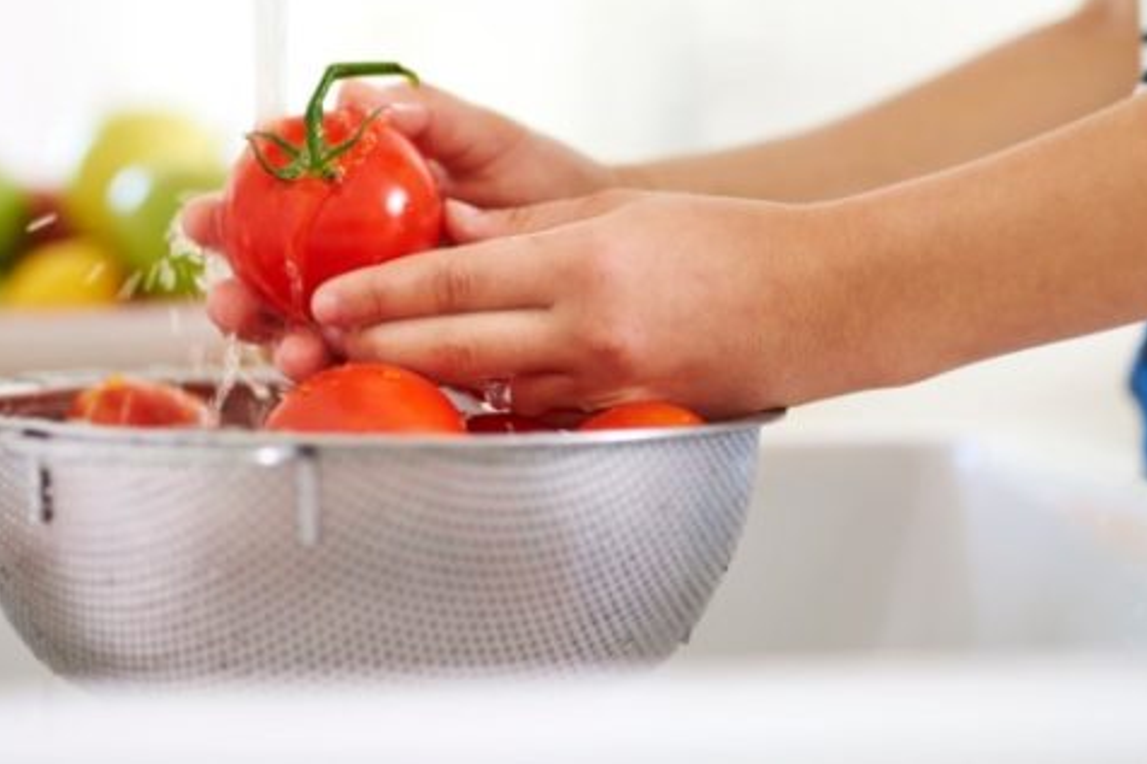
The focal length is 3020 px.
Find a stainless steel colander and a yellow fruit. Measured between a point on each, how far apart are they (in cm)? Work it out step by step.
Stainless steel colander: pixel (338, 538), depth ~ 87.7 cm
Yellow fruit: pixel (136, 150), depth ~ 158.9 cm
Gap in the image plane ~ 18.8 cm
Depth gap = 158.9 - 87.7 = 71.2 cm
Total distance = sqrt(gap in the image plane**2 + depth gap**2) = sqrt(18.8**2 + 71.2**2) = 73.6 cm
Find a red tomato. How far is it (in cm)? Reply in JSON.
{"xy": [326, 198], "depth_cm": 96.8}
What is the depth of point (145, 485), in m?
0.884
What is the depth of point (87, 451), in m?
0.889
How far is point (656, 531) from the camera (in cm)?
91.0
